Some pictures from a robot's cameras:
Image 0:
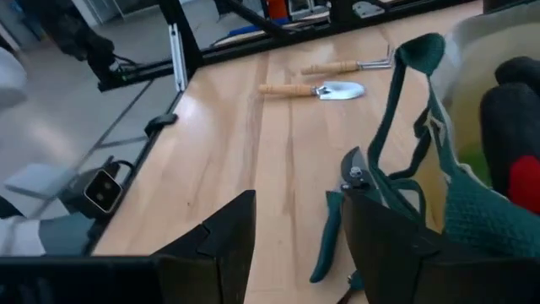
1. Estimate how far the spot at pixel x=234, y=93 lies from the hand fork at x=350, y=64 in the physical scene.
214 millimeters
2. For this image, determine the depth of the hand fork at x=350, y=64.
457 millimeters
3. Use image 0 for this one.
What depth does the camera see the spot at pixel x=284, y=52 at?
602 millimeters
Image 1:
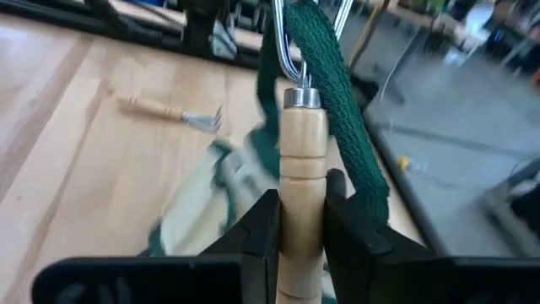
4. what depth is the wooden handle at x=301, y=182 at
94 millimeters
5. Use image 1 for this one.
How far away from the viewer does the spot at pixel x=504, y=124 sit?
3257 millimeters
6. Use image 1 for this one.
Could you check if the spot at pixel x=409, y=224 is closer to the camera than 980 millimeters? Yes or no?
yes
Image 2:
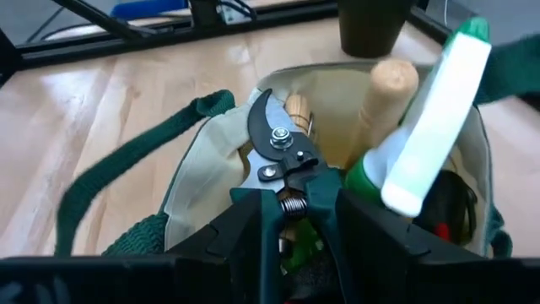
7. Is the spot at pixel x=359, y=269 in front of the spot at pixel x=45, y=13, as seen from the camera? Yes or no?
yes
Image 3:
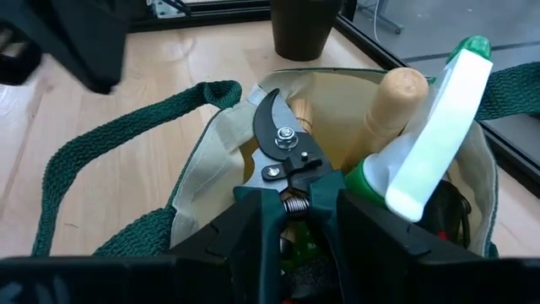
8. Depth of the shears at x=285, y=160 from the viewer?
118 millimeters
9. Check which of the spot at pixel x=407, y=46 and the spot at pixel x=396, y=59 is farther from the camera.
the spot at pixel x=407, y=46
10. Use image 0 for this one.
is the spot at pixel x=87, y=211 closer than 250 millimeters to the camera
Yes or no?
no
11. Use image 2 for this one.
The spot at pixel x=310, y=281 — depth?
97 millimeters
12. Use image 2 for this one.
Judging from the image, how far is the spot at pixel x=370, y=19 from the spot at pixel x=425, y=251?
313 millimeters
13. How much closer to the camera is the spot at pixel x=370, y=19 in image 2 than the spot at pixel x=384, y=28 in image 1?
3471 millimeters
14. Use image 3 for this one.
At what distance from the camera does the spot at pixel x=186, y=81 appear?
373 millimeters
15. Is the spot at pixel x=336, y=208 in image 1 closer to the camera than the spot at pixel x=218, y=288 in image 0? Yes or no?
no
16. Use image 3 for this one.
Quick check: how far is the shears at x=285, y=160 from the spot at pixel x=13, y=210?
258 millimeters
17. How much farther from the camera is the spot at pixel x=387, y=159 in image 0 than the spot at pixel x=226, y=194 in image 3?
176 millimeters
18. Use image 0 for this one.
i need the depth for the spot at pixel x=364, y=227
86 millimeters
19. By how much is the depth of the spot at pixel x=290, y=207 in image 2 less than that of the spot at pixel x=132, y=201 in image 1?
211 millimeters
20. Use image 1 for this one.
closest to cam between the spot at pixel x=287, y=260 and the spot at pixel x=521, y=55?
the spot at pixel x=287, y=260
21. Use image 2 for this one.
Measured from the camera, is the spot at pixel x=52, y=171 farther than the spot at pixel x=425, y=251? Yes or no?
yes
